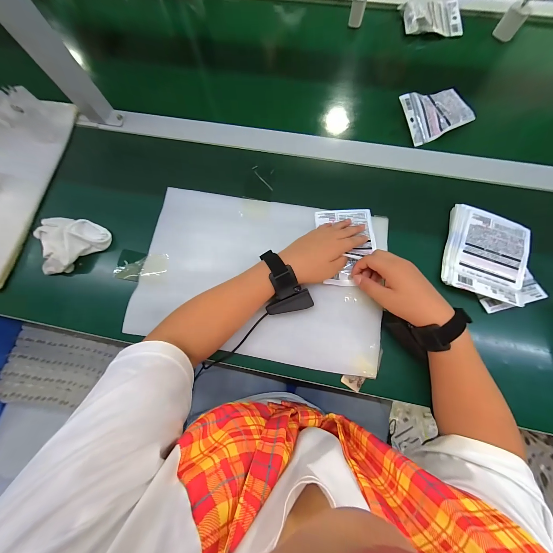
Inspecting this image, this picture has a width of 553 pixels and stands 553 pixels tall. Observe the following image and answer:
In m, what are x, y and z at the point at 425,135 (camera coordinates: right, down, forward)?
(0.296, -0.281, 0.464)

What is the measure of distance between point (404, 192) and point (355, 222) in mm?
283

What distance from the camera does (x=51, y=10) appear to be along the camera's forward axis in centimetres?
69.2

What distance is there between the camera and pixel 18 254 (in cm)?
42.1

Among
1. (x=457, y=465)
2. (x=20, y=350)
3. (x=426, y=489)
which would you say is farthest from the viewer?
(x=20, y=350)

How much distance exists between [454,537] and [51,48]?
81.3 cm

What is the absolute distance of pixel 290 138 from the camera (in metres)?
0.494

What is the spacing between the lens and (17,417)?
21.96 inches

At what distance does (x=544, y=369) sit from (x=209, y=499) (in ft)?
1.617

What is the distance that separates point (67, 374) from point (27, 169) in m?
0.591

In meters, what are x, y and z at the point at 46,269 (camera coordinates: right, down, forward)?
(-0.402, -0.013, 0.407)

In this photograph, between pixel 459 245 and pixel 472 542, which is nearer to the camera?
pixel 472 542

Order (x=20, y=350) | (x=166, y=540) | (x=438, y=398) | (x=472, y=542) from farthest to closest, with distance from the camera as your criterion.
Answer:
(x=20, y=350)
(x=438, y=398)
(x=472, y=542)
(x=166, y=540)

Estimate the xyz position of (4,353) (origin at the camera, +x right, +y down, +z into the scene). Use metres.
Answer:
(-0.643, 0.183, 0.550)

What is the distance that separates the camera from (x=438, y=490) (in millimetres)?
232

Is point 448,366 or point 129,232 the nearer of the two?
point 448,366

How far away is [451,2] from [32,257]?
1052mm

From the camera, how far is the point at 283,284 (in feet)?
1.139

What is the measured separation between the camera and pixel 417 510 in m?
0.233

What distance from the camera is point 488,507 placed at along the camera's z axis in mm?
223

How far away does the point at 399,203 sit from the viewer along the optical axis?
0.605 metres

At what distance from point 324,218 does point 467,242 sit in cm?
23.6
